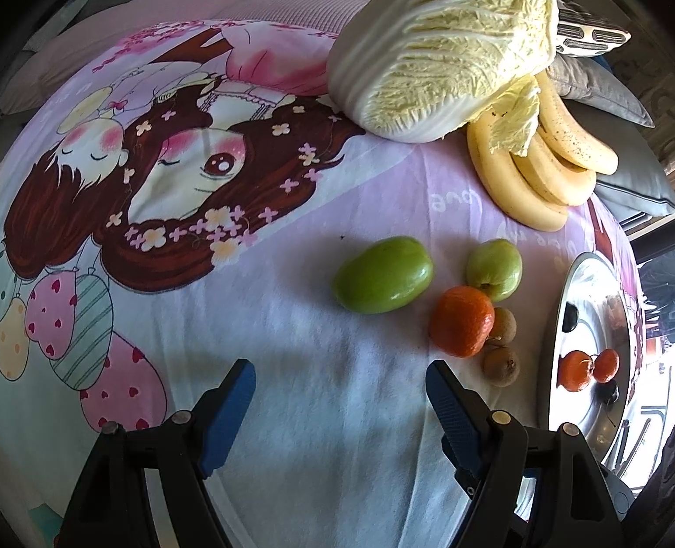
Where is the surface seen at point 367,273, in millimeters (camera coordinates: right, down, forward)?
(14, 0, 123)

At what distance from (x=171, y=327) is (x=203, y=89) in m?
0.18

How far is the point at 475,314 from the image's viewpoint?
124 millimetres

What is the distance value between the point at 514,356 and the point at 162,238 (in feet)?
0.73

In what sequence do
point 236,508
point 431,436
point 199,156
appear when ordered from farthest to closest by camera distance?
point 199,156
point 431,436
point 236,508

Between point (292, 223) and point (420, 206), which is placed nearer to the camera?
point (292, 223)

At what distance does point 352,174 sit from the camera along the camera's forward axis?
0.17 meters

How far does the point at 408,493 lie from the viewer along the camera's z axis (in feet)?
0.37

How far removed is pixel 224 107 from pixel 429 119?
145 millimetres

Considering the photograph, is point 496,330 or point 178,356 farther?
point 496,330

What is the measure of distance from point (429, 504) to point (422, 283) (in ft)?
0.46

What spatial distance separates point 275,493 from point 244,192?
0.553ft

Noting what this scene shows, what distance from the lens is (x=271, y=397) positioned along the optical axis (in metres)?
0.12

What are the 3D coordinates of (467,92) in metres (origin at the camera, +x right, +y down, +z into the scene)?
(0.070, -0.101, 0.109)

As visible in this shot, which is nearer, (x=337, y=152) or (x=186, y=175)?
(x=186, y=175)

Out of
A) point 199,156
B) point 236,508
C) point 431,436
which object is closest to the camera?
point 236,508

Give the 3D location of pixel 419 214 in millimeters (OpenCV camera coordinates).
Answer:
(53, -39, 166)

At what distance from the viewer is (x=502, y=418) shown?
2.53 inches

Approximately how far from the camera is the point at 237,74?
0.577 feet

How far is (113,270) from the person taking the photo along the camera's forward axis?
0.12 meters

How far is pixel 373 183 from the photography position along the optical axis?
166 millimetres

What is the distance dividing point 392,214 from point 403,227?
0.035 feet

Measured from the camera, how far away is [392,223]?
160 millimetres
